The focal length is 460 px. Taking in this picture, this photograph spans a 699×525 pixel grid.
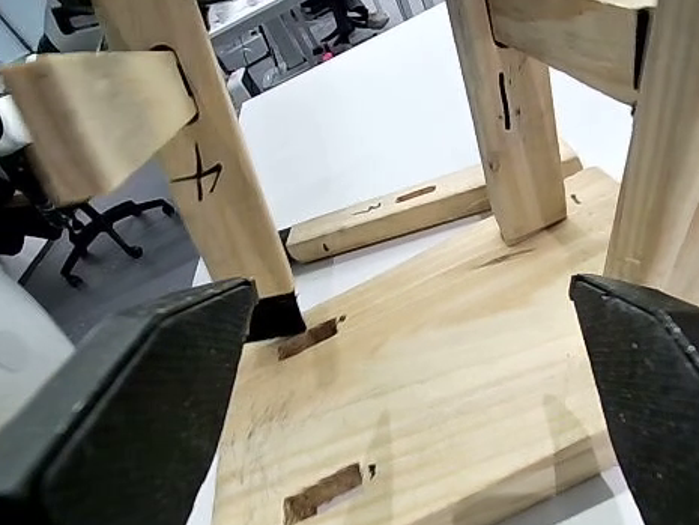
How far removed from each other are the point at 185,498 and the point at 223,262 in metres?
0.169

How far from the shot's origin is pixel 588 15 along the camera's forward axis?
0.121 meters

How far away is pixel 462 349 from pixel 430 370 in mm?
17

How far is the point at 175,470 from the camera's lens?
73 millimetres

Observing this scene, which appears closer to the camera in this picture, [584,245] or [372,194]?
[584,245]

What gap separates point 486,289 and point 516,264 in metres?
0.022

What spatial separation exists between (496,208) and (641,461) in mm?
182

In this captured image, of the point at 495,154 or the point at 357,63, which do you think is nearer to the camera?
the point at 495,154

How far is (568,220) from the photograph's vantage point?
23.6 cm

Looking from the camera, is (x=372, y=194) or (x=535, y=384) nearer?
(x=535, y=384)

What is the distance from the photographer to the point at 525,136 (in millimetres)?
217

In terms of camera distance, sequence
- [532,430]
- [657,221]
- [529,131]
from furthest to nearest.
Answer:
[529,131] → [532,430] → [657,221]

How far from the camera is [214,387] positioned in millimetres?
87

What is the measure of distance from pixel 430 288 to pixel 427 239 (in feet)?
0.255

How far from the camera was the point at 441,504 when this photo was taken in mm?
161

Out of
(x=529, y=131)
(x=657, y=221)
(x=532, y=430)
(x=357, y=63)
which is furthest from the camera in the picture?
(x=357, y=63)

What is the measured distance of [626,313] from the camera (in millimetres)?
74

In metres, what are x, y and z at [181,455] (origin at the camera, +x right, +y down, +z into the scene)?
(-0.026, 0.030, 0.075)

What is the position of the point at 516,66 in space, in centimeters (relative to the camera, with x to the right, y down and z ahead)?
(7.5, -8.8, 20.0)

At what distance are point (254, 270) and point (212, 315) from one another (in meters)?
0.153

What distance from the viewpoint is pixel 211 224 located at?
0.750 ft

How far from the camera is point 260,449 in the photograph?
0.217 meters

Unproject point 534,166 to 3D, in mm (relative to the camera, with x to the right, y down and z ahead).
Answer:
(94, -49, 225)
